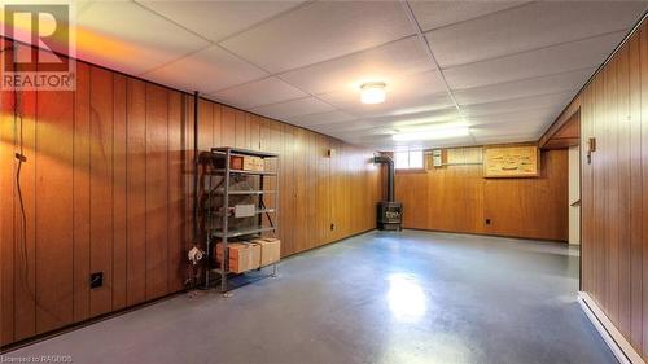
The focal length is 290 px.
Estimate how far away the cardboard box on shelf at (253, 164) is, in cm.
368.2
